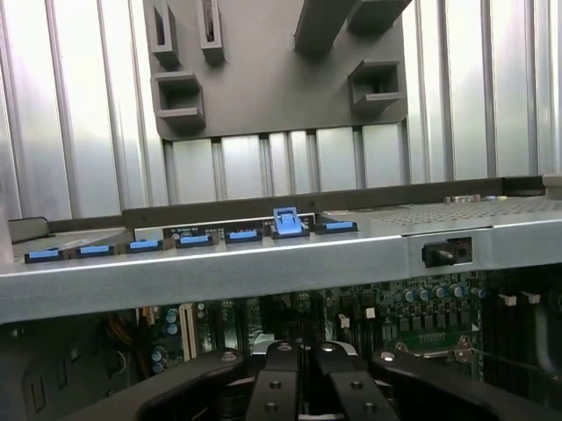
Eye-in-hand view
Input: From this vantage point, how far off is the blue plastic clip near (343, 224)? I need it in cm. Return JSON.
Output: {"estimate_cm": 14.8}
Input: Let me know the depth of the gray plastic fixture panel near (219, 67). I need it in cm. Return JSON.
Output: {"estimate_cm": 28.1}
